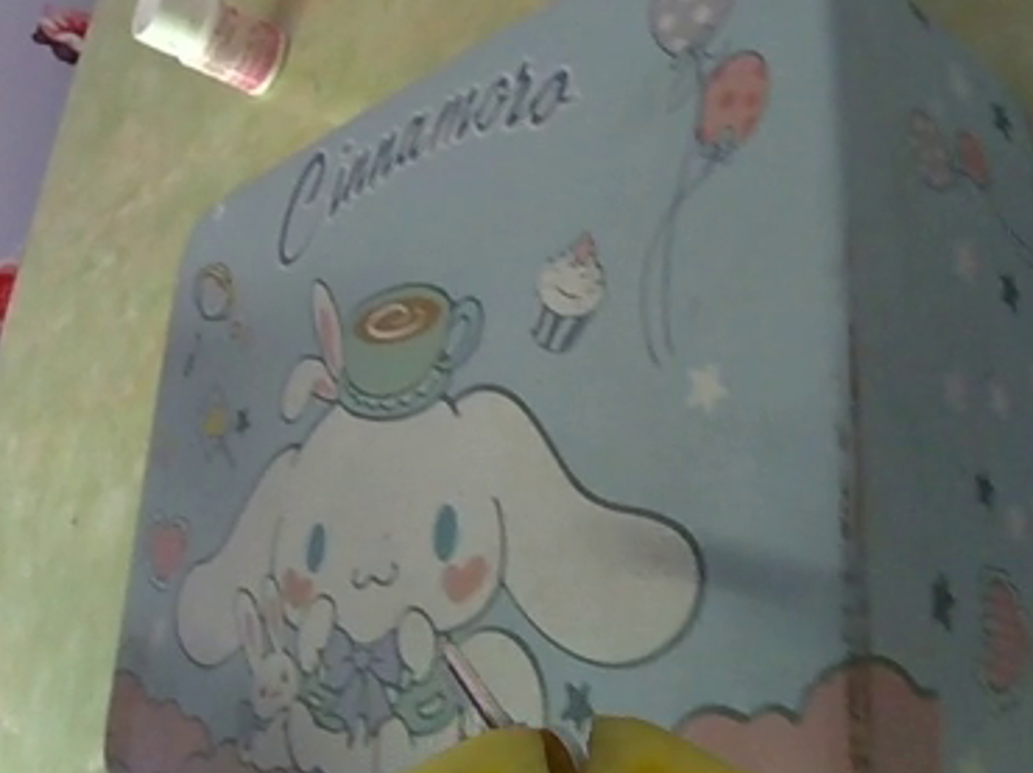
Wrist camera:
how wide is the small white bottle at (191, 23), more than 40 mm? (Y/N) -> N.
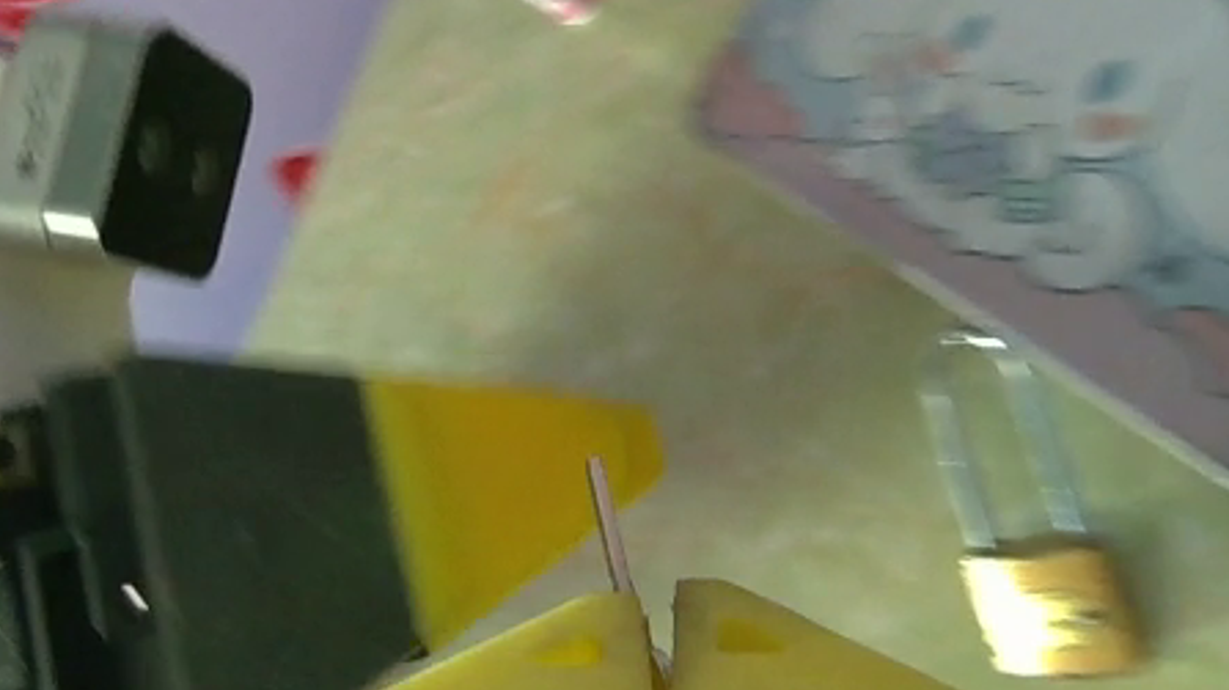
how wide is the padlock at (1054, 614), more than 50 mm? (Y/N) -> N.
